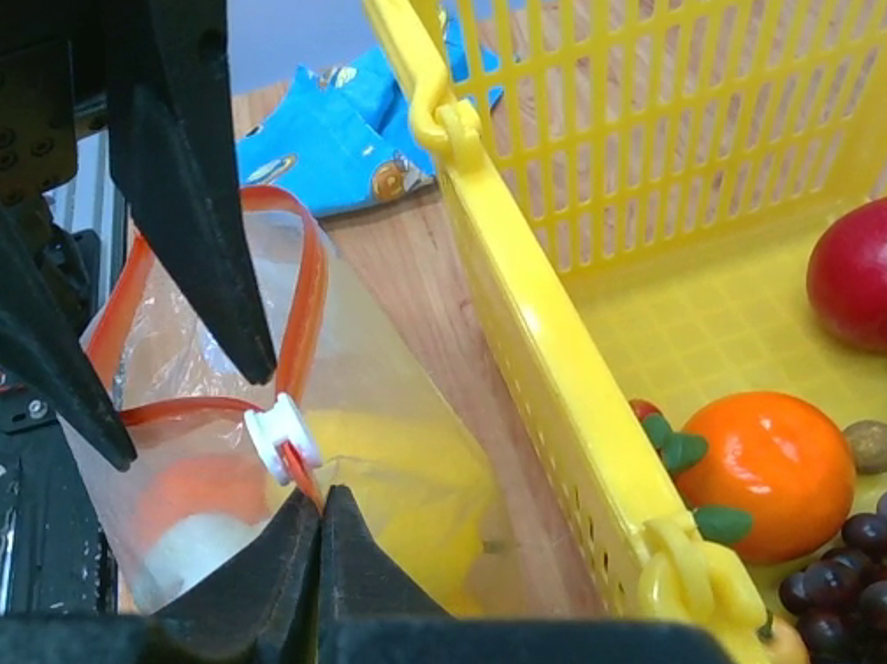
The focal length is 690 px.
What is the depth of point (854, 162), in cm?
41.8
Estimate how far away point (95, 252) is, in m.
0.59
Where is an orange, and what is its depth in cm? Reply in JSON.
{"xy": [777, 464], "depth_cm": 31.0}
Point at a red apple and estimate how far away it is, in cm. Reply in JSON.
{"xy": [863, 267], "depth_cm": 35.3}
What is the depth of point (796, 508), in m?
0.30
